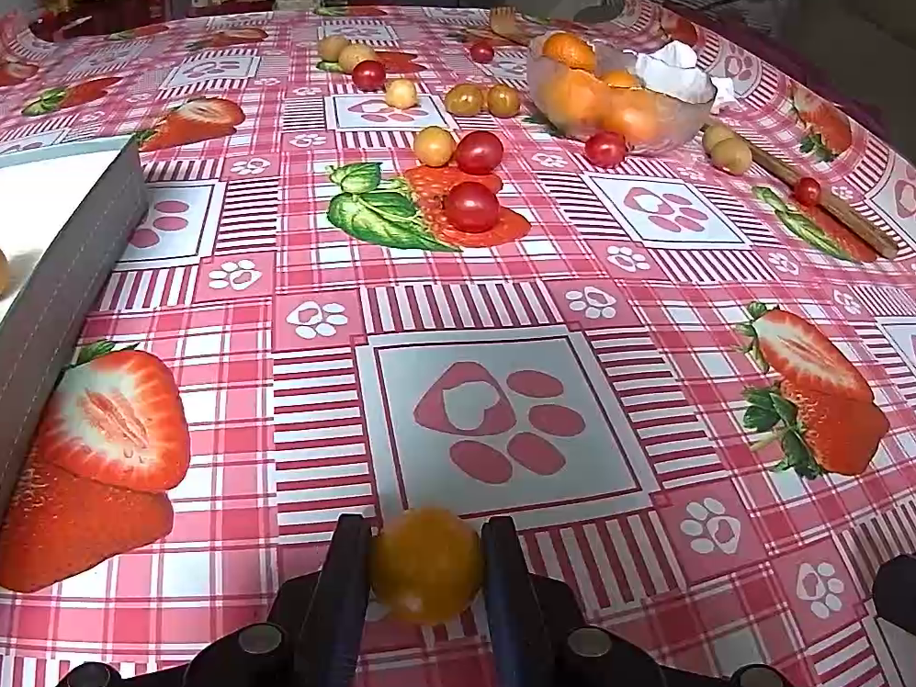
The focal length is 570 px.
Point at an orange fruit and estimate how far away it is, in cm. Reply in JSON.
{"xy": [428, 554], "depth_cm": 11.0}
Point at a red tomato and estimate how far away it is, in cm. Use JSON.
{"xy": [469, 206], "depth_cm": 21.6}
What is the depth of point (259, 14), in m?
0.54
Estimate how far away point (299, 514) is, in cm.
13.5
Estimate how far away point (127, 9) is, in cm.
261.3
